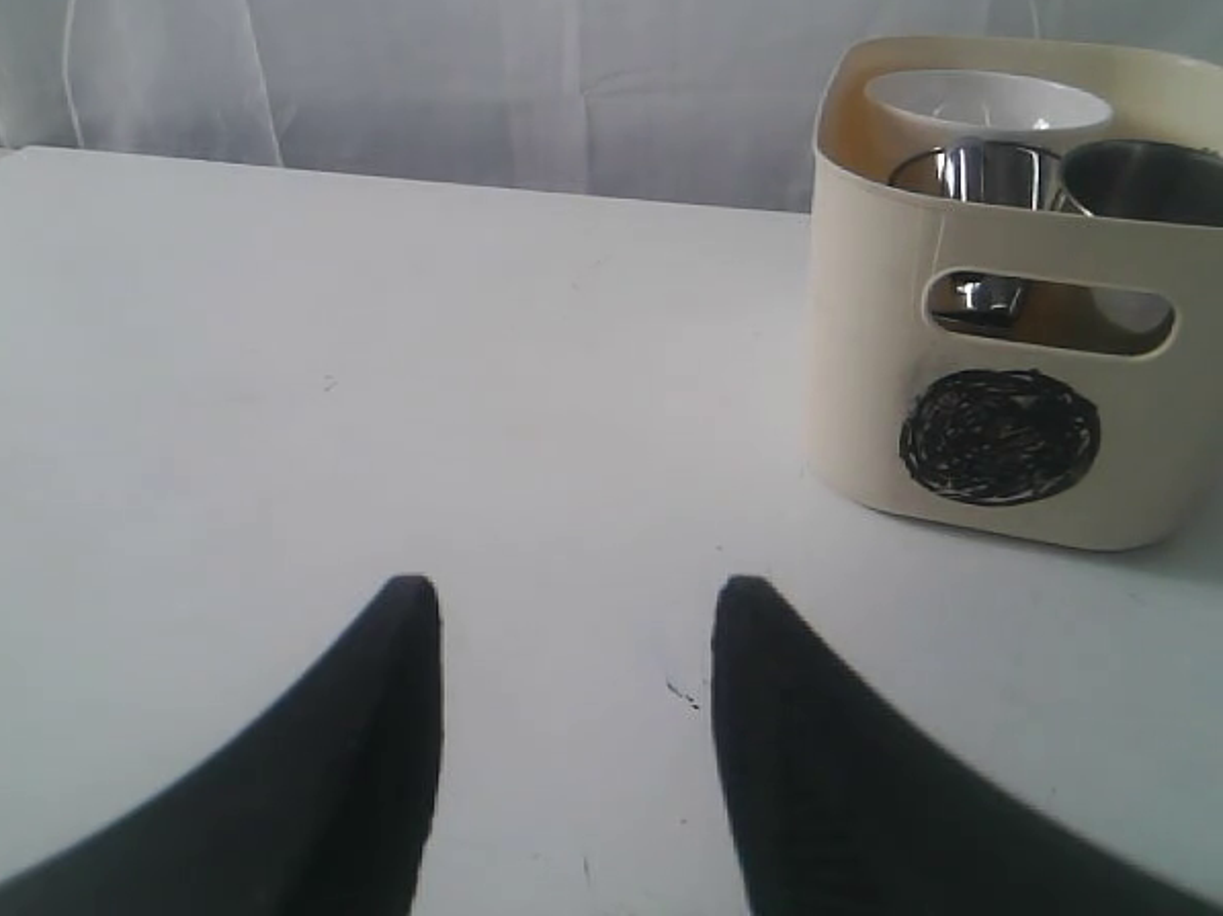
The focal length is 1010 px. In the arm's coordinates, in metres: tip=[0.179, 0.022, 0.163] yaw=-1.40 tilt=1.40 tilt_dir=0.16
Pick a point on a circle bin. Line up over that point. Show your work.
Circle bin: at (1019, 447)
Where the gripper would land: below the picture
Gap right in the picture ≈ 0.188 m
Gap up in the picture ≈ 0.253 m
Picture right, in the arm's axes = (cos(yaw), sin(yaw)) = (cos(-1.40), sin(-1.40)) = (0.170, -0.985)
Picture up, in the arm's axes = (-sin(yaw), cos(yaw)) = (0.985, 0.170)
Move = gap right × picture right + gap up × picture up = 0.188 × (0.170, -0.985) + 0.253 × (0.985, 0.170) = (0.281, -0.142) m
New position = tip + move = (0.179, 0.022) + (0.281, -0.142) = (0.460, -0.120) m
Length of the move = √(0.281² + (-0.142)²) = 0.315 m
Lined up to begin with (within 0.02 m)? 0.315 ≥ 0.02, so no
